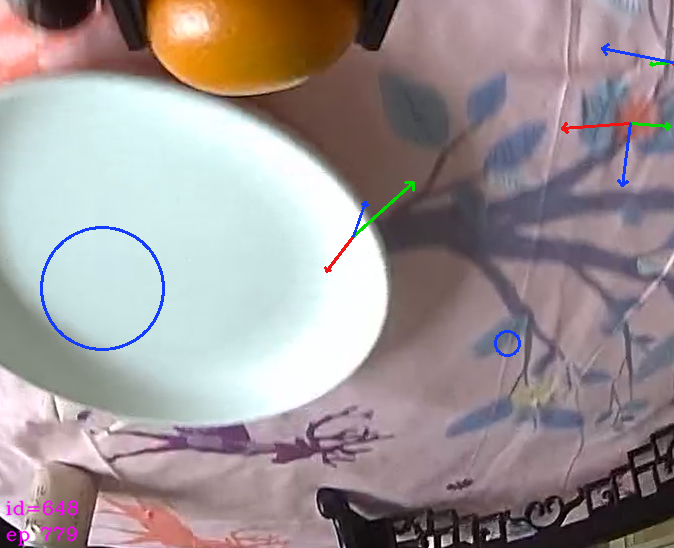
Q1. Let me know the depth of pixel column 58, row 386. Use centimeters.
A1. approx. 37.2 centimeters

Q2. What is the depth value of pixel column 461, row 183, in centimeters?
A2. approx. 29.6 centimeters

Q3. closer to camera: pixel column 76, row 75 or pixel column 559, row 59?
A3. pixel column 76, row 75

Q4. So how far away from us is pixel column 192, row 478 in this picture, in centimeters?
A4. approx. 54.2 centimeters

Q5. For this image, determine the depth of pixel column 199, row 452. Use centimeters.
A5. approx. 49.8 centimeters

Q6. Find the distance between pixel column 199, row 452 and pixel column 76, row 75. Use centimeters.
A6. approx. 37.0 centimeters

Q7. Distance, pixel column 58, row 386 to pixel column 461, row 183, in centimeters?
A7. approx. 28.0 centimeters

